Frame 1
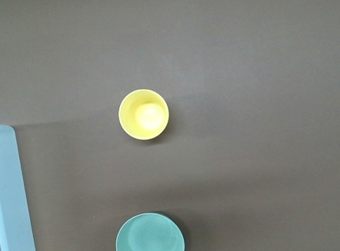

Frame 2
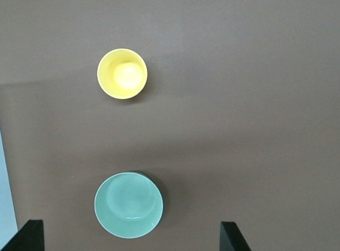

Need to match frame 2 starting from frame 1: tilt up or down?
down
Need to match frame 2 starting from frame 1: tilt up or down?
down
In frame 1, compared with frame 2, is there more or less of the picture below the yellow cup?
less
